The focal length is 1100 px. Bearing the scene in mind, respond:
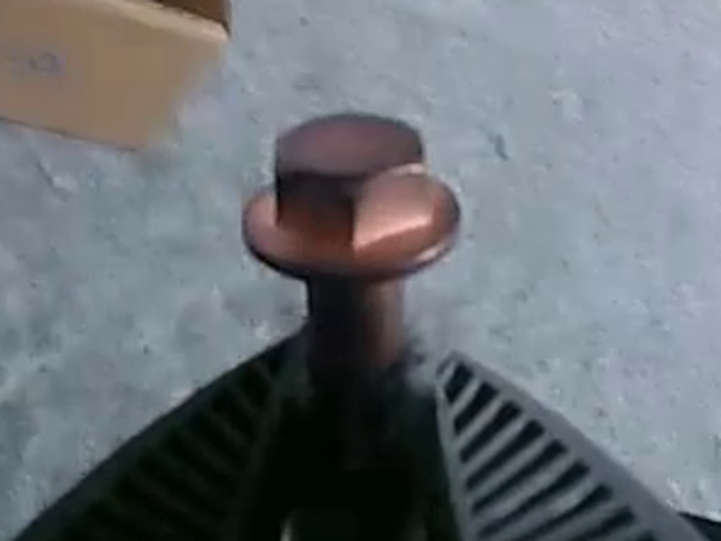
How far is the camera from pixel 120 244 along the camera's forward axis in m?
0.290

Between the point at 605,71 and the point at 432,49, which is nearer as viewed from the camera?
the point at 432,49

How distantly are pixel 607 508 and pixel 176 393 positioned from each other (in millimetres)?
191

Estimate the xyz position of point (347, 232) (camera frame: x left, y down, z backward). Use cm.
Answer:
(0.1, -0.4, -10.4)

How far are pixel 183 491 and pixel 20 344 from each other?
0.549ft

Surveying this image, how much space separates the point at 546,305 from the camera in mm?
384

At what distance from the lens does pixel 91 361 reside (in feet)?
0.869

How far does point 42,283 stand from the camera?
0.883ft

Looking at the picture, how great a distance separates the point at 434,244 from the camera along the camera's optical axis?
0.107 m

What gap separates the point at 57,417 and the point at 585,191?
0.845 ft

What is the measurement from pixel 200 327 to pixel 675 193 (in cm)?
27.4

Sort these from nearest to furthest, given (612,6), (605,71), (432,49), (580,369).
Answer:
1. (580,369)
2. (432,49)
3. (605,71)
4. (612,6)

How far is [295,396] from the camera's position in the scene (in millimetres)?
119

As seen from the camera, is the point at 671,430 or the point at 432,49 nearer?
the point at 671,430

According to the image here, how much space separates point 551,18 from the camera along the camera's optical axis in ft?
1.685

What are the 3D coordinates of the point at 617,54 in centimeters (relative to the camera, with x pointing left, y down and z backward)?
(-12.7, -10.7, -53.4)

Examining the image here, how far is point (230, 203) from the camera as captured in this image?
32.1 cm

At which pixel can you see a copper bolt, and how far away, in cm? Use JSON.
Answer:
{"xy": [351, 205], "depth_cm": 10.2}
